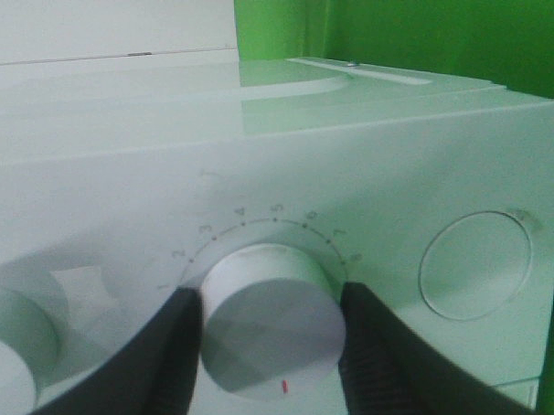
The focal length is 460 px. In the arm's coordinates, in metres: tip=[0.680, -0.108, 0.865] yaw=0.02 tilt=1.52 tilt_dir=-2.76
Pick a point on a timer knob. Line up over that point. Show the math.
Timer knob: at (266, 340)
Spot straight below the gripper: (262, 321)
Error right in the picture ≈ 0.010 m
Error up in the picture ≈ 0.008 m, after correcting for the viewing angle (in raw pixels, the point is below the landing spot)
Picture right, in the arm's axes = (cos(yaw), sin(yaw)) = (cos(0.02), sin(0.02)) = (1.000, 0.020)
Picture up, in the arm's axes = (-sin(yaw), cos(yaw)) = (-0.020, 1.000)
Move = error right × picture right + error up × picture up = 0.010 × (1.000, 0.020) + 0.008 × (-0.020, 1.000) = (0.010, 0.008) m
Target = tip + move = (0.680, -0.108) + (0.010, 0.008) = (0.690, -0.100) m
Length of the move = √(0.010² + 0.008²) = 0.013 m
Already lined up (within 0.02 m)? 0.013 < 0.02, so yes
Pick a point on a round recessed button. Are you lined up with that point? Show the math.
Round recessed button: at (475, 266)
Spot straight below the gripper: (262, 321)
Error right in the picture ≈ -0.013 m, after correcting for the viewing angle (in raw pixels, the point is right of the landing spot)
Error up in the picture ≈ 0.003 m
Picture right, in the arm's axes = (cos(yaw), sin(yaw)) = (cos(0.02), sin(0.02)) = (1.000, 0.020)
Picture up, in the arm's axes = (-sin(yaw), cos(yaw)) = (-0.020, 1.000)
Move = error right × picture right + error up × picture up = -0.013 × (1.000, 0.020) + 0.003 × (-0.020, 1.000) = (-0.013, 0.003) m
Target = tip + move = (0.680, -0.108) + (-0.013, 0.003) = (0.667, -0.105) m
Length of the move = √((-0.013)² + 0.003²) = 0.013 m
Lined up (within 0.02 m)? 0.013 < 0.02, so yes
